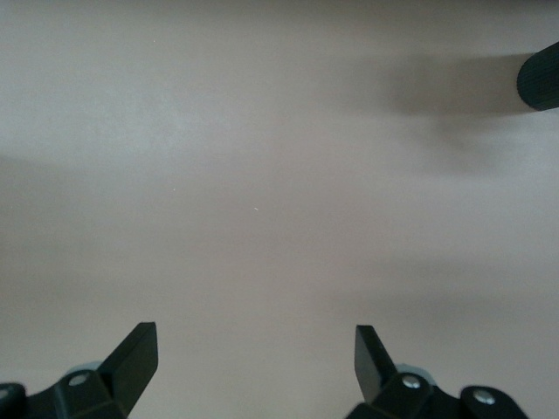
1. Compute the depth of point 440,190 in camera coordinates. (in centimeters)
Roughly 58.5cm
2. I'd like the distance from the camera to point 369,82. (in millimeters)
Roughly 570mm
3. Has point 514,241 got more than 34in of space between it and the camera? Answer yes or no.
No
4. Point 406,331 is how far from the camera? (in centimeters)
Roughly 61.4cm
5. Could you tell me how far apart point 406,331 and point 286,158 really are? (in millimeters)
Roughly 381mm
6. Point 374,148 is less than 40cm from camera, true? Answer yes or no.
No
